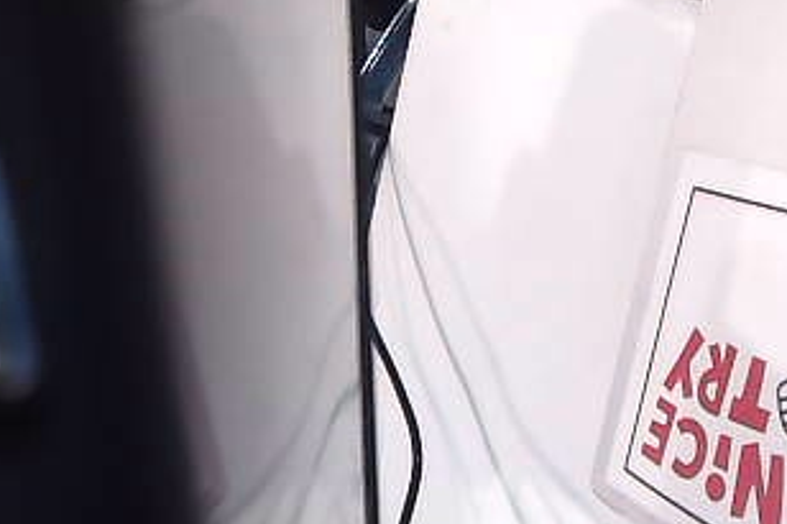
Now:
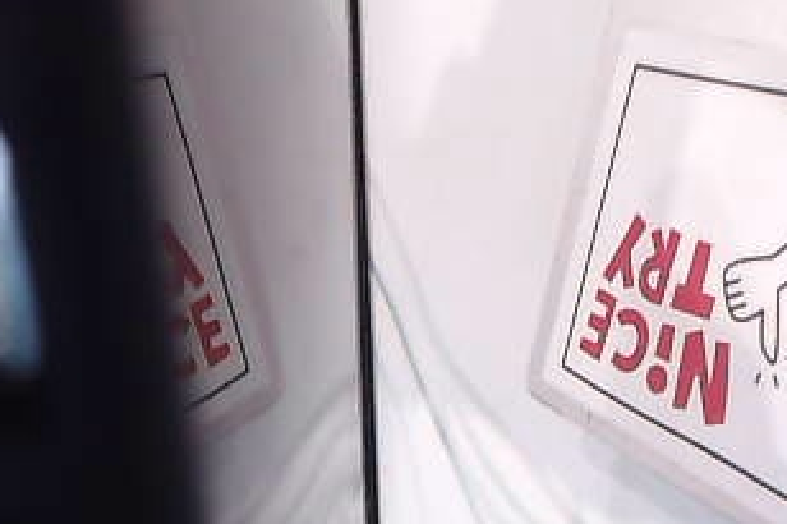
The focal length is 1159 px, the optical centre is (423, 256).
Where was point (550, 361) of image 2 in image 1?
[613, 465]
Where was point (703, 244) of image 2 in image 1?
[758, 360]
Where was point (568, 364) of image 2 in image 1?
[630, 468]
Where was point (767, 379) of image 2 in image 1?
out of view
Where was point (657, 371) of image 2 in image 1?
[716, 480]
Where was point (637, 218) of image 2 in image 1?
[695, 331]
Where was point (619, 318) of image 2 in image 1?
[679, 426]
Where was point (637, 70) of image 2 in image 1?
[695, 191]
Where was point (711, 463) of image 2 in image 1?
out of view
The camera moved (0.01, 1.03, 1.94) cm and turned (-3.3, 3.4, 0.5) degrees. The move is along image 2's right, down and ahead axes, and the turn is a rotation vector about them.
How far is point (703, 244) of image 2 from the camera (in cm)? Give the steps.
Match in image 1: (758, 360)
Lens distortion: small
With the camera's turn undone = (758, 360) rotated by (3.3, -3.4, -0.5) degrees = (684, 289)
Shift in y = 289 - 244 = 45 px
Pixels from centre = 289 - 256 = 33 px
Depth = (focal length × move down - pixels from centre × move ahead) / shift = (1159 × 1.03 - 33 × 1.94) / 45 = (1193.77 - 64.02) / 45 = 1129.75 / 45 = 25.1 cm
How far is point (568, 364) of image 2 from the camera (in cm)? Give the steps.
Match in image 1: (630, 468)
Lens distortion: small
With the camera's turn undone = (630, 468) rotated by (3.3, -3.4, -0.5) degrees = (560, 397)
Shift in y = 397 - 364 = 33 px
Pixels from centre = 397 - 256 = 141 px
Depth = (focal length × move down - pixels from centre × move ahead) / shift = (1159 × 1.03 - 141 × 1.94) / 33 = (1193.77 - 273.54) / 33 = 920.23 / 33 = 27.9 cm
